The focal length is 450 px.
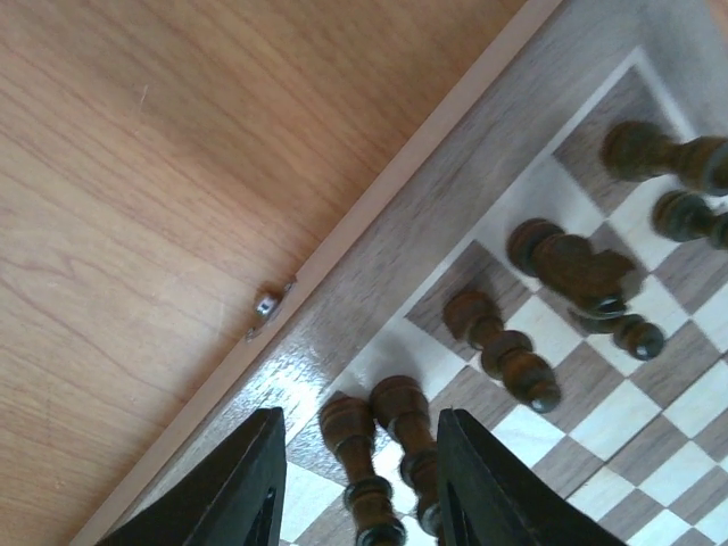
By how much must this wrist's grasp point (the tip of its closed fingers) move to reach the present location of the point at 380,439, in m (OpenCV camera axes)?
(0.006, 0.020, 0.053)

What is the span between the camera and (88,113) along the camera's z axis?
115 mm

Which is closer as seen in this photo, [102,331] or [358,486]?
[358,486]

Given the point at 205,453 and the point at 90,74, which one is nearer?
the point at 90,74

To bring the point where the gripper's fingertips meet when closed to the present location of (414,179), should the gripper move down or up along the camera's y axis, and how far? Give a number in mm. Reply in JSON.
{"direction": "up", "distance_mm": 60}

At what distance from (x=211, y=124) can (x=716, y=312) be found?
18.3 cm

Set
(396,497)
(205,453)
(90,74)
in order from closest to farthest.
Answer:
(90,74) < (205,453) < (396,497)

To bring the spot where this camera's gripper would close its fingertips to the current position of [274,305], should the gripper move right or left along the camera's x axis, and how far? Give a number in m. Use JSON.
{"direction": "left", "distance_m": 0.027}

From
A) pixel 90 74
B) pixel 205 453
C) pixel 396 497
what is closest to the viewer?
pixel 90 74

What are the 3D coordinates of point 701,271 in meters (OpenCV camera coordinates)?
(0.117, -0.001, 0.150)

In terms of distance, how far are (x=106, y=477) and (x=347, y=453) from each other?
9.8 cm

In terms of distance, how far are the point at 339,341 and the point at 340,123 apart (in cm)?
6.4

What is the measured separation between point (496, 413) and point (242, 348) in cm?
9.0

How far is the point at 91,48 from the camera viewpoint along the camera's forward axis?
4.32 inches

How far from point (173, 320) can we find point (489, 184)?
105mm

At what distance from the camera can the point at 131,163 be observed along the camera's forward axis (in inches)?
4.80

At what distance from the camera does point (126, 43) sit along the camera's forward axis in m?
0.11

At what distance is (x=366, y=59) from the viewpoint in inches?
4.91

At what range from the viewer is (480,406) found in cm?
15.3

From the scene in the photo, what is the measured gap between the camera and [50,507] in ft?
0.53

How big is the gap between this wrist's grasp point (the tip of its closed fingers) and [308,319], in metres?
0.04

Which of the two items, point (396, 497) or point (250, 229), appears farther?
point (396, 497)

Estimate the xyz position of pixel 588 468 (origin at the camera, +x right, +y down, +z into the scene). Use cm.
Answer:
(9.3, 7.8, 17.9)

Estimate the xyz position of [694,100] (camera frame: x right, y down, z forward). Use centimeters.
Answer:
(9.5, -4.9, 12.4)

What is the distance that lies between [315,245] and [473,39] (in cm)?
7.7

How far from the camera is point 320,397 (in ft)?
0.45

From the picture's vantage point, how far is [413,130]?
0.14 m
